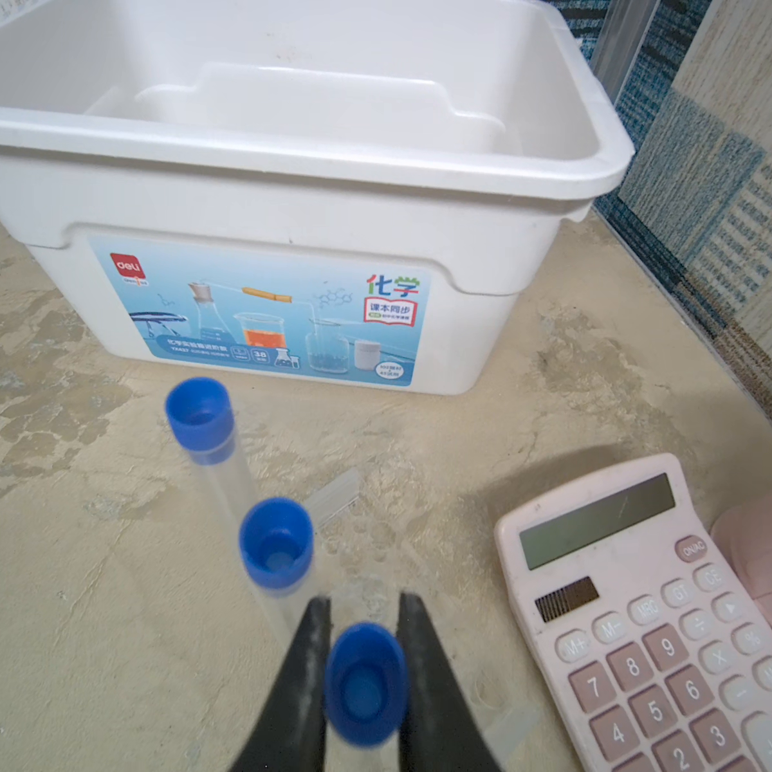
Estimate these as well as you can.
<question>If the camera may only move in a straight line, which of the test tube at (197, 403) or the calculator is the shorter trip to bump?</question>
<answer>The test tube</answer>
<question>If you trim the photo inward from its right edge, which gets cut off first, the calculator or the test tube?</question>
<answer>The calculator</answer>
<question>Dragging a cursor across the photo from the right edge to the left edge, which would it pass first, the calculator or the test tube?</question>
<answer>The calculator</answer>
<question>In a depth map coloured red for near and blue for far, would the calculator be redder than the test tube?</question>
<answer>No</answer>
